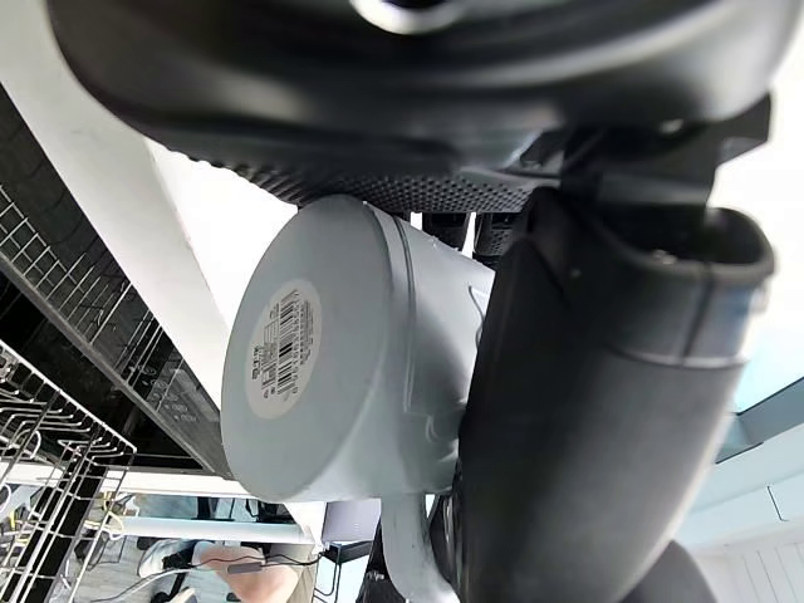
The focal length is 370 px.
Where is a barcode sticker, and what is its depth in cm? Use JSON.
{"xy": [285, 339], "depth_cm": 8.6}
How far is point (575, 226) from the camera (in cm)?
5.0
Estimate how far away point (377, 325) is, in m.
0.07
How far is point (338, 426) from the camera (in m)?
0.07
